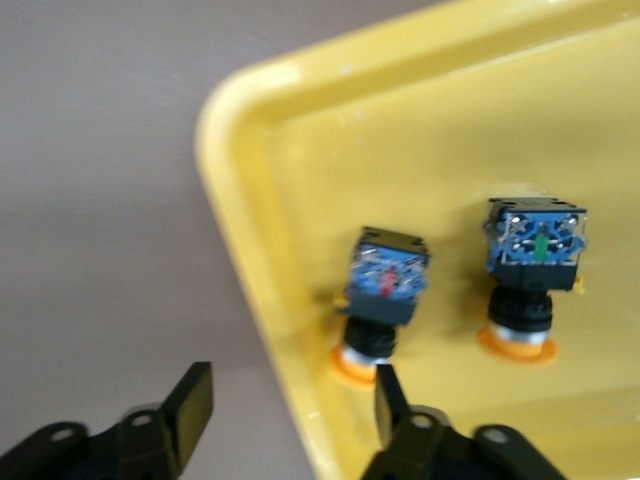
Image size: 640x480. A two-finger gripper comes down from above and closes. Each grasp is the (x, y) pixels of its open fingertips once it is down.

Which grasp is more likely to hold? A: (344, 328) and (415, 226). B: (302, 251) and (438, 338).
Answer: B

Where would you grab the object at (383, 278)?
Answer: [[317, 284], [420, 316]]

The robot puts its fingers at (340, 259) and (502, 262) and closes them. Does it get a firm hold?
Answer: No

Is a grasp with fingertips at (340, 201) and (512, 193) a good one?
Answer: No

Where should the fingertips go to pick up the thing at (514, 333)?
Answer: [[441, 305], [576, 302]]

